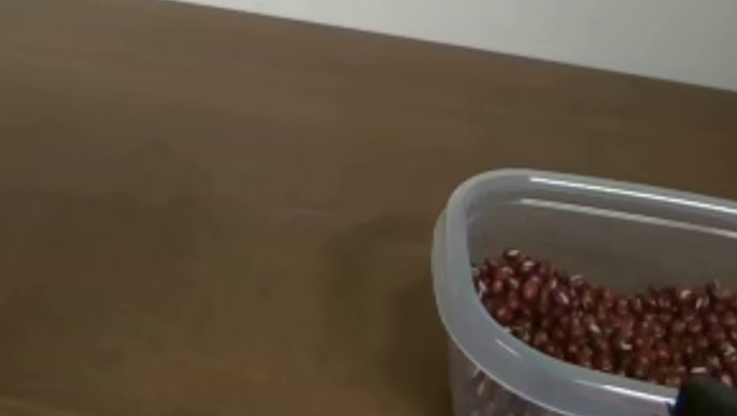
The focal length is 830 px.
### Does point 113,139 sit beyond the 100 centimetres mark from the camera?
no

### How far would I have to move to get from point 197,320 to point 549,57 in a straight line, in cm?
38.2

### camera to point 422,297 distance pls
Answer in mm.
385

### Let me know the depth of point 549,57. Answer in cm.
62.7

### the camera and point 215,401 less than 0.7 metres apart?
yes

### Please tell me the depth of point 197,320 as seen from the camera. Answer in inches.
13.6

